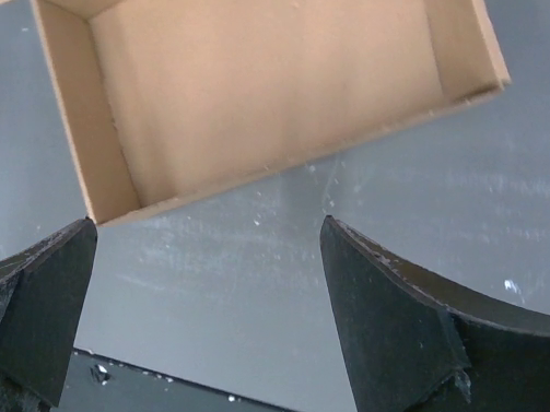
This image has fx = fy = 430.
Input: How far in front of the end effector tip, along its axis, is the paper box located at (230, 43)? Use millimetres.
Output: 202 mm
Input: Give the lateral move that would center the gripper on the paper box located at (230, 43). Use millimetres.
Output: right: 13 mm
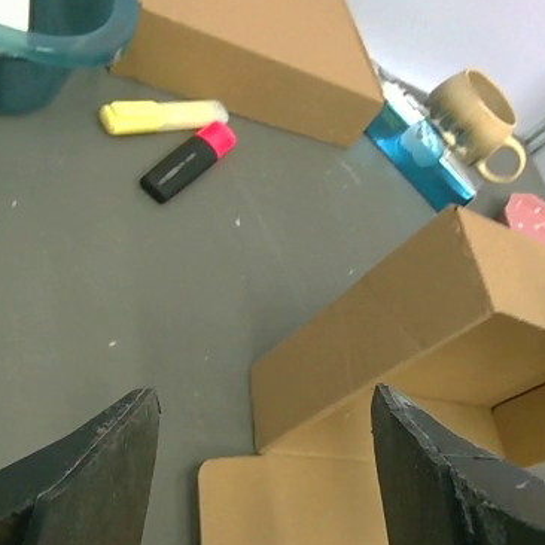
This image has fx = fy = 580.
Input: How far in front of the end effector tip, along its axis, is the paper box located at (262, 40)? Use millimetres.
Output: 415 mm
